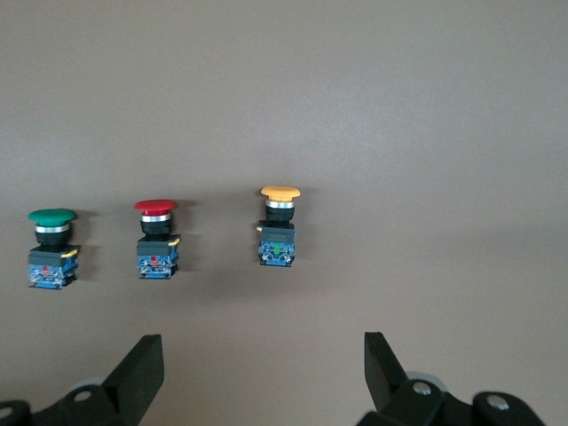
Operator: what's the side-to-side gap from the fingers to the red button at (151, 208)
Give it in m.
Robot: left: 0.119
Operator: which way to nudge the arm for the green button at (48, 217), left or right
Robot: left
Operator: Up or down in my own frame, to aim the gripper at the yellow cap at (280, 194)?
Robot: up
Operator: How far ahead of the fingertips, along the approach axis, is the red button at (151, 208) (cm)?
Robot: 17.9
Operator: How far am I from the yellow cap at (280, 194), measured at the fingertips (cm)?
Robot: 18.9
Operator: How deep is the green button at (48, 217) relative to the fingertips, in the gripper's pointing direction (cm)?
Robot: 17.8
